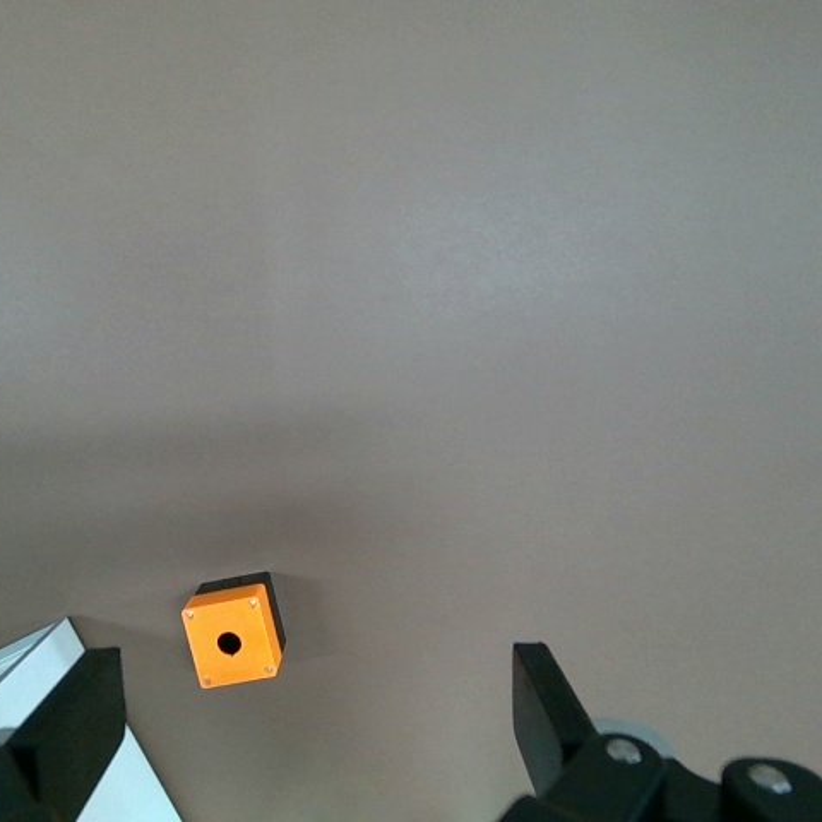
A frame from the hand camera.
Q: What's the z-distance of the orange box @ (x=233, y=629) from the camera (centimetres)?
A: About 59.9 centimetres.
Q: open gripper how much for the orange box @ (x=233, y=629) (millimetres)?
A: About 83 millimetres.
